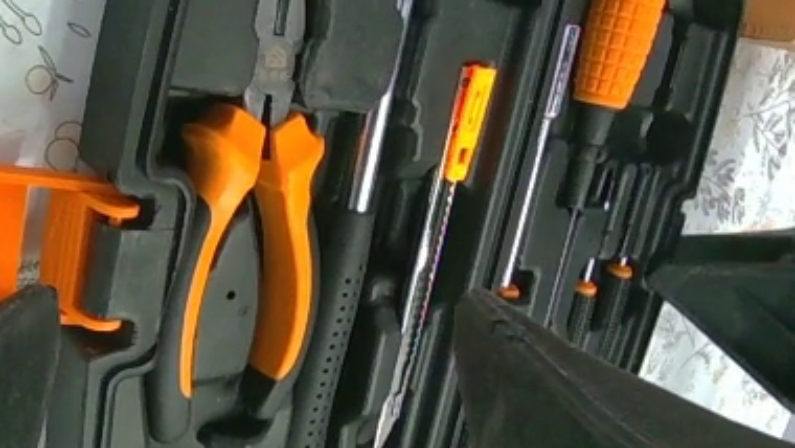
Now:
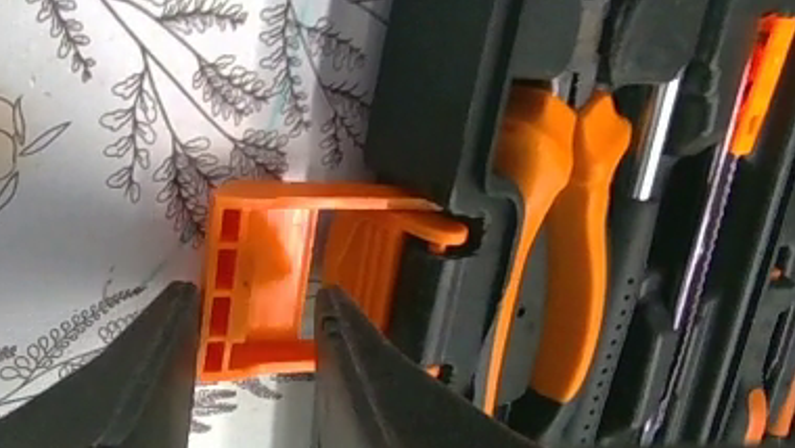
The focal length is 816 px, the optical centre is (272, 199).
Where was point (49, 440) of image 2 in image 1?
on the gripper
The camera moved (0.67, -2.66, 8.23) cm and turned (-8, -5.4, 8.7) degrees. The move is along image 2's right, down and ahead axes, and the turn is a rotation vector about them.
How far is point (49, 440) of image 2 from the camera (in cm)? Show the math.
Match in image 1: it moves with the camera, so can't triangulate
Depth by eye ≈ 8.0 cm
